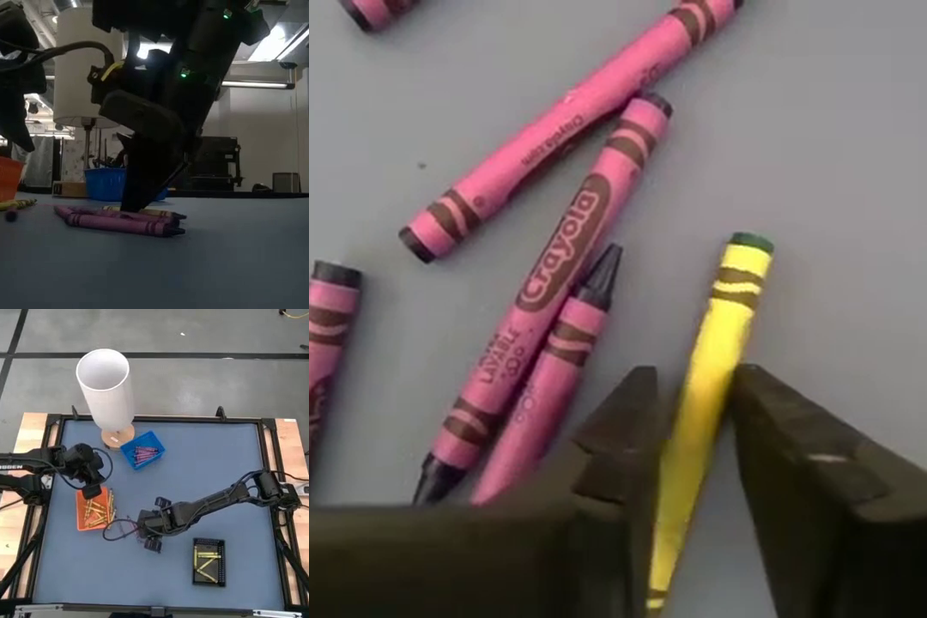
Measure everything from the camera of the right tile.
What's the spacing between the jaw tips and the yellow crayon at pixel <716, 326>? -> 16 mm
